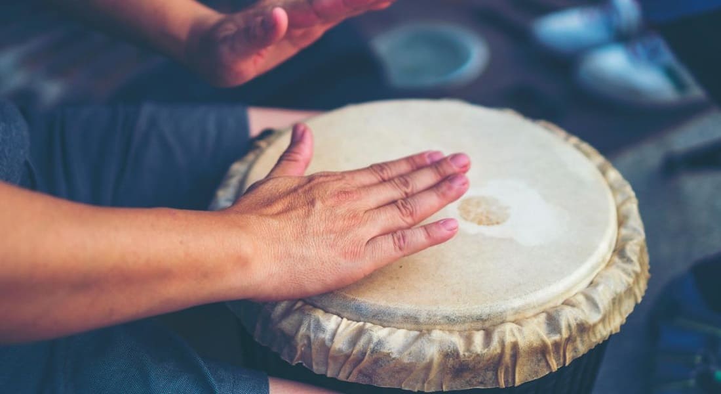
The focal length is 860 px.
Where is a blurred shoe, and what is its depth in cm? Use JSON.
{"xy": [638, 74], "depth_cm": 139.1}
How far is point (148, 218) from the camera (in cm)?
58.4
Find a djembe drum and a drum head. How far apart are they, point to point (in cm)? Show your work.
Djembe drum: pixel (473, 281), depth ≈ 65.1 cm
Drum head: pixel (499, 216), depth ≈ 70.3 cm
Offset in the image plane ≈ 5.6 cm
Depth offset = 70.3 - 65.1 = 5.2 cm
Total distance = sqrt(offset in the image plane^2 + depth offset^2) = sqrt(5.6^2 + 5.2^2) = 7.6 cm
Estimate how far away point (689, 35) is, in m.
0.99
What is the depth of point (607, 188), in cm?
73.4
